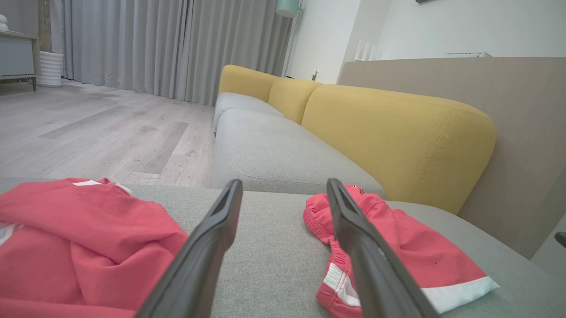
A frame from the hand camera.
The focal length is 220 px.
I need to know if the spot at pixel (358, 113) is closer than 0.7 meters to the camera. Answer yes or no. No.
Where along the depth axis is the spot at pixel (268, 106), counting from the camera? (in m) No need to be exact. 2.14 meters.
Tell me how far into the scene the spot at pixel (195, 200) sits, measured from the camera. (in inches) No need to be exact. 14 inches.
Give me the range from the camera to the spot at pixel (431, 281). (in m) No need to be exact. 0.27 meters.
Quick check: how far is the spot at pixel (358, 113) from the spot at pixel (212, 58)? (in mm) 2893 millimeters.
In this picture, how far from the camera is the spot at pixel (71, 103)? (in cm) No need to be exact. 186 centimeters.
